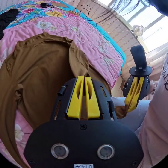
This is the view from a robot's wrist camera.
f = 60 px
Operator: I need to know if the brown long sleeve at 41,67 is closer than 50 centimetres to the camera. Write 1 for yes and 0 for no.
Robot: 1
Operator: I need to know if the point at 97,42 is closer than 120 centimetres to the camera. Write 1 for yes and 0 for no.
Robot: 1
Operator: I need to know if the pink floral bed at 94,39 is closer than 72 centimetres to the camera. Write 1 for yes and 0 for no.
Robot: 1
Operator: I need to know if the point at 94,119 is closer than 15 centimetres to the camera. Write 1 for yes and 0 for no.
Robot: 1
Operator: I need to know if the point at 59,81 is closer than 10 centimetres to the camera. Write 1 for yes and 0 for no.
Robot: 0
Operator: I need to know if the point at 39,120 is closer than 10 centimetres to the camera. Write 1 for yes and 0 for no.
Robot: 0
